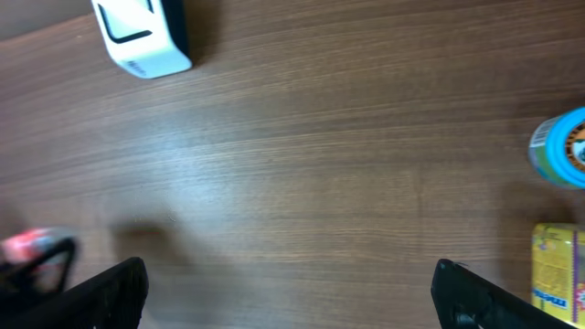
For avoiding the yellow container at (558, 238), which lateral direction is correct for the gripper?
left
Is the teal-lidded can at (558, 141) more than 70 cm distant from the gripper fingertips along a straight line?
no
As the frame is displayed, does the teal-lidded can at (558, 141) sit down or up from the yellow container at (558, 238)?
up
